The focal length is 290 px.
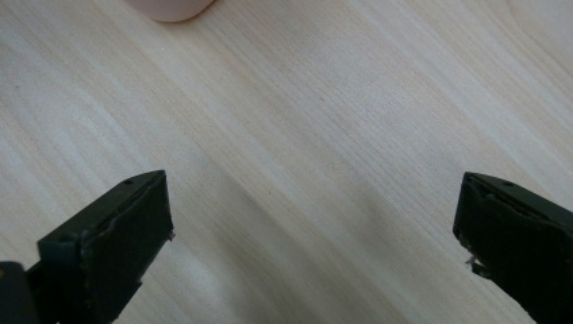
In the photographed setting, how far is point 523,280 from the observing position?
6.6 centimetres

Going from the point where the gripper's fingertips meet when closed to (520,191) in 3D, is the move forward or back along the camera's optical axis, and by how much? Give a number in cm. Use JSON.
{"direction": "back", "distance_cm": 4.0}

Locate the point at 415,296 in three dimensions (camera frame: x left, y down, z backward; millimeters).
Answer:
(-53, 55, -120)

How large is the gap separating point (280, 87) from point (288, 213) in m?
0.054

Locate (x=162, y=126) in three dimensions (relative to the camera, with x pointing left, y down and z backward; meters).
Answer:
(0.052, -0.015, -0.124)

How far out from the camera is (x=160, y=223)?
0.267 ft

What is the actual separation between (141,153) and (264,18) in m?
0.079

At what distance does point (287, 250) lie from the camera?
4.73 inches

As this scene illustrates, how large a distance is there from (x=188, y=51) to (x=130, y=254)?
0.092m

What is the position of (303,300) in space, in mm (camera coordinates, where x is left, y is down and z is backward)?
(-7, 56, -118)

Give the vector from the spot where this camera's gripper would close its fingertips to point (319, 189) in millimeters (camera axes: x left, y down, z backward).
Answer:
(-5, 5, -11)

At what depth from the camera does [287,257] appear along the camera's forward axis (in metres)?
0.120

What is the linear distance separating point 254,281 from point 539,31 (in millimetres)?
169

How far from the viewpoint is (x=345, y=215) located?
12.2 centimetres

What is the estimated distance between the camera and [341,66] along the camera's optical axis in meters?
0.129

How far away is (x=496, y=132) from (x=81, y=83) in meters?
0.181

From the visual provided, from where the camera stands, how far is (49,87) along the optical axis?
124 mm

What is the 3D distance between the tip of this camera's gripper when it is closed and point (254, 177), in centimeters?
2.4

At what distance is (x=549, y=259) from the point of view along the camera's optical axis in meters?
0.060

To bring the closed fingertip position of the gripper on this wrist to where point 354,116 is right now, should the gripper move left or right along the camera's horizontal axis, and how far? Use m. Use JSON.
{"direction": "right", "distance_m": 0.021}

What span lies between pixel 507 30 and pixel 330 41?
3.22 inches

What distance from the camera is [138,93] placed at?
0.125m
